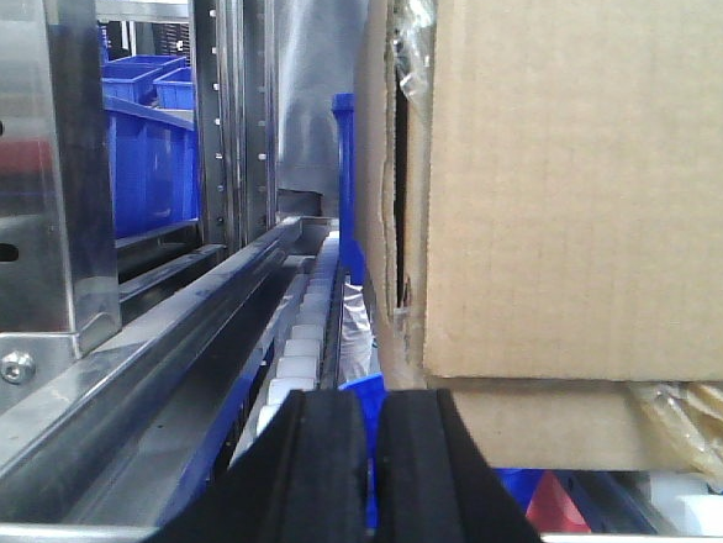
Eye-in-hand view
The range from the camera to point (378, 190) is 0.257 m.
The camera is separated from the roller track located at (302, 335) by 0.484 m.
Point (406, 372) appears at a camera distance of 0.245 m.
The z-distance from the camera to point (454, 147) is 0.201 m.
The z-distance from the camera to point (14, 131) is 0.236 m.
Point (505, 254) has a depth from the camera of 0.209 m.
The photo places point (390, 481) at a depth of 0.080 m.
